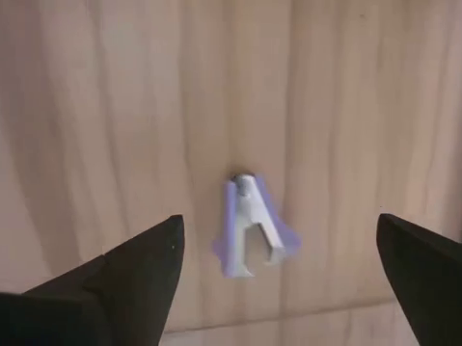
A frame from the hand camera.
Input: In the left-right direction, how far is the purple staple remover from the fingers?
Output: left: 1.2 cm
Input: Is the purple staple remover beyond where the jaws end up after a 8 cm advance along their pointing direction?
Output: nope
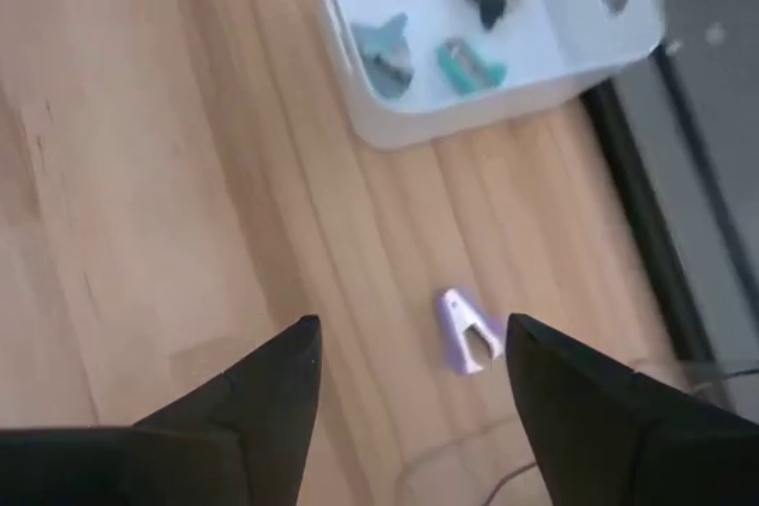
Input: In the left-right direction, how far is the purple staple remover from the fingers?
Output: right: 4.6 cm
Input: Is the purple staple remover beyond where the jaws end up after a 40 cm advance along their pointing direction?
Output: nope
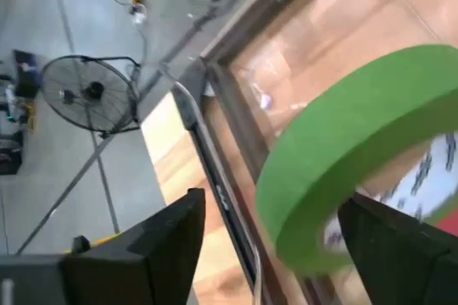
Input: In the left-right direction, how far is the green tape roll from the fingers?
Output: right: 3.8 cm
